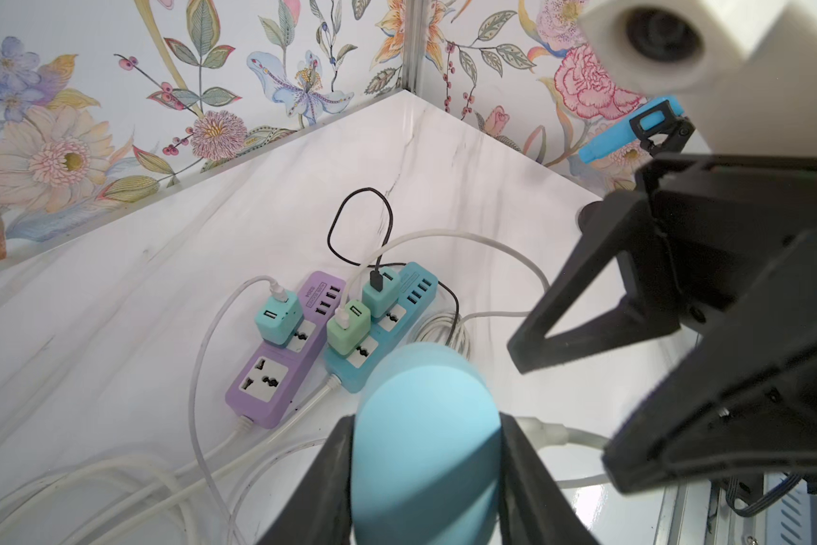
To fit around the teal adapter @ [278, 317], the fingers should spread 3.7 centimeters.
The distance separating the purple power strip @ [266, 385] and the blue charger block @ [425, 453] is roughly 28.8 centimeters.
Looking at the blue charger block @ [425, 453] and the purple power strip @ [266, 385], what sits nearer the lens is the blue charger block.
